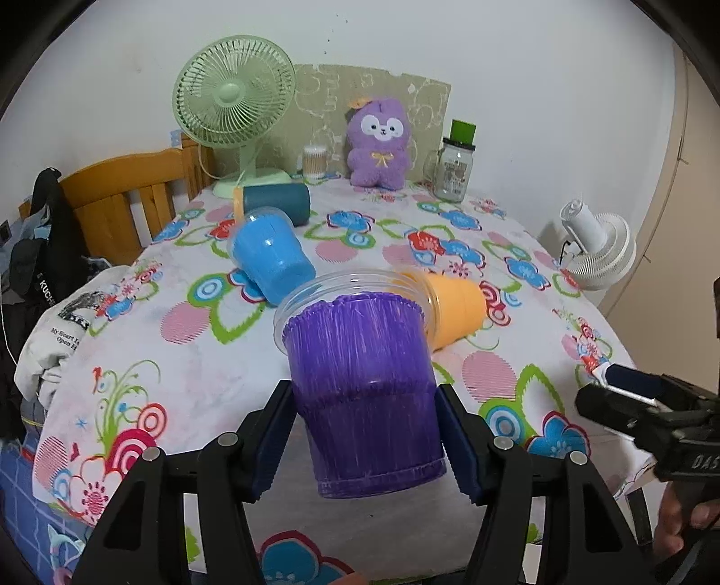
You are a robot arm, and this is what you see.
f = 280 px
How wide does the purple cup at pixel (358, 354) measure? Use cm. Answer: 5.5 cm or so.
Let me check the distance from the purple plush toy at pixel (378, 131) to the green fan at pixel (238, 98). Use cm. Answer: Straight line: 29.7 cm.
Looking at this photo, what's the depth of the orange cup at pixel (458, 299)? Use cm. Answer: 20.5 cm, roughly.
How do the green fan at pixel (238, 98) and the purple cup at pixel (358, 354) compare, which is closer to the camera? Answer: The purple cup is in front.
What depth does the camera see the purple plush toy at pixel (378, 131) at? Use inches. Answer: About 19.3 in.
